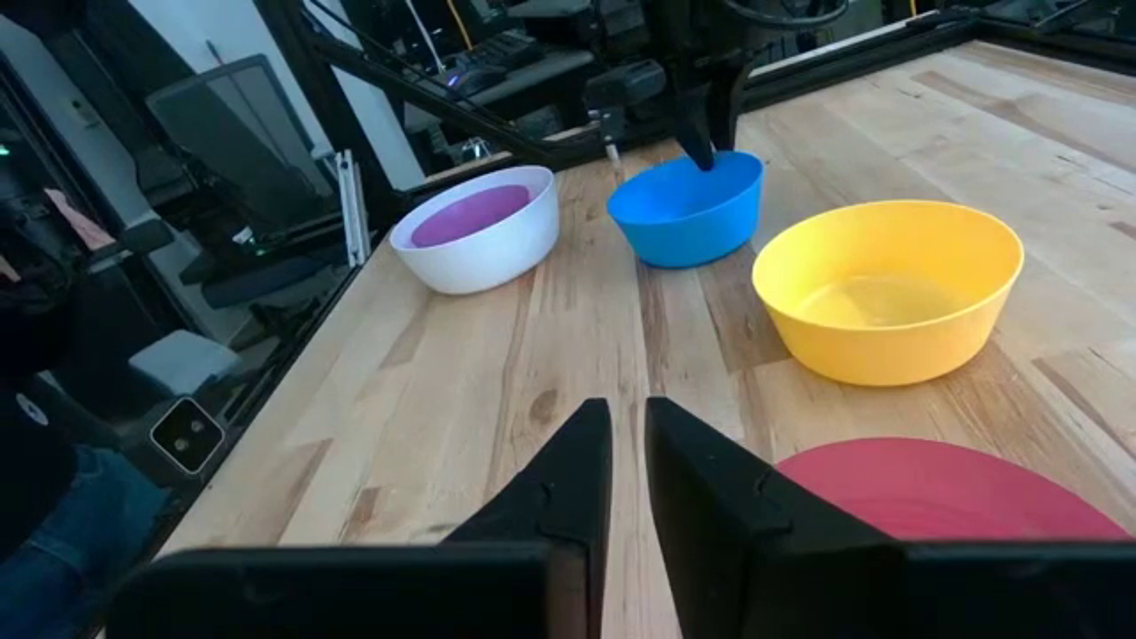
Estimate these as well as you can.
Which side of the image would the purple bowl at 494,203 move toward on its way to the yellow bowl at 884,276, the left or the right?
=> right
To get the blue bowl at 680,192 over to the purple bowl at 494,203, would it have to go right or left in the image?
=> left
Against the white bowl at 467,265, is the yellow bowl at 884,276 positioned right or left in this shot?
=> right
Is the blue bowl at 680,192 too wide to fit in a gripper that opens to 7 centimeters? True or false?
=> true
Which is it for the purple bowl at 494,203 to reach the yellow bowl at 884,276: farther from the camera, or closer to it?
=> closer
